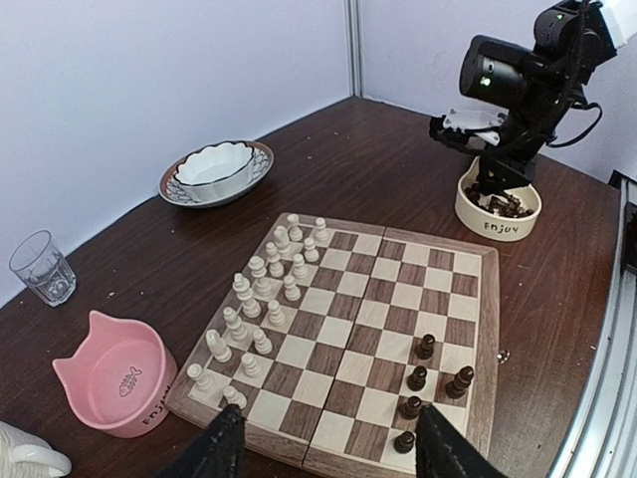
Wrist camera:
Does the chessboard at 383,288 lie closer than 10cm to the tips of the claw?
a. No
b. Yes
a
Tell me whether the pink cat-shaped bowl at 120,372 is left or right of the end effector.
a. right
b. left
b
After going 20cm forward, am I still short of the dark pawn at 456,387?
a. Yes
b. No
b
Tell me how much farther the gripper must advance to line up with the pink cat-shaped bowl at 120,372.
a. 15.5cm
b. 3.4cm
c. 5.6cm
d. 9.3cm
a
